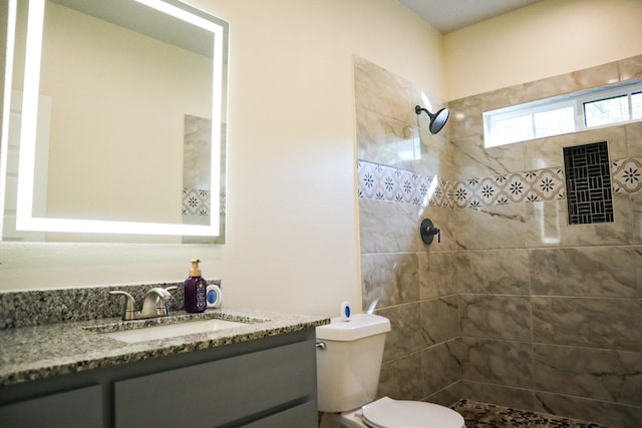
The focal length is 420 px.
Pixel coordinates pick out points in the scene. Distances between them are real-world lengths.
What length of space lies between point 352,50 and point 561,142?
145 cm

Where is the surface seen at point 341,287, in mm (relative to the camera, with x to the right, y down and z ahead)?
(104, 369, 2127)

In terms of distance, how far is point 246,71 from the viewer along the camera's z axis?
5.84 ft

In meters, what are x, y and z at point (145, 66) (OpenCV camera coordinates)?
(-0.62, -0.53, 1.50)

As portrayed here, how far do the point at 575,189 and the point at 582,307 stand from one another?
0.71m

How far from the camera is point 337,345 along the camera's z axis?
168 cm

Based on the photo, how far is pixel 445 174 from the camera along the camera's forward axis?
305 centimetres

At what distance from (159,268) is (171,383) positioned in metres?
0.63

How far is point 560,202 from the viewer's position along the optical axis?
2.64m

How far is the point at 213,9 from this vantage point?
1674 millimetres

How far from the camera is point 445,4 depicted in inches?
111

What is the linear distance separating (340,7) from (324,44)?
307 mm

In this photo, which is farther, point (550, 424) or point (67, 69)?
point (550, 424)

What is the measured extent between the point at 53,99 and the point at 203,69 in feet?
1.81

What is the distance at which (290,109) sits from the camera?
1.97 m

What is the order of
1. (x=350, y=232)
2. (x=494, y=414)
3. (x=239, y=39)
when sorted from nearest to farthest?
(x=239, y=39) < (x=350, y=232) < (x=494, y=414)

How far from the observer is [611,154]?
2486 mm

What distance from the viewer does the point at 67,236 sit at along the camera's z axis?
4.15 feet

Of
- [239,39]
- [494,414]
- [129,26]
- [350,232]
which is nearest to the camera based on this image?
[129,26]

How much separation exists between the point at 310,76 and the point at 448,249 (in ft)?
5.30

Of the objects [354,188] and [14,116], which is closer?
[14,116]

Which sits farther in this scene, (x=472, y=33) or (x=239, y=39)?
(x=472, y=33)

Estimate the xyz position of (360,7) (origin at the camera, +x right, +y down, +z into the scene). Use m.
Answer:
(0.23, -1.21, 2.47)
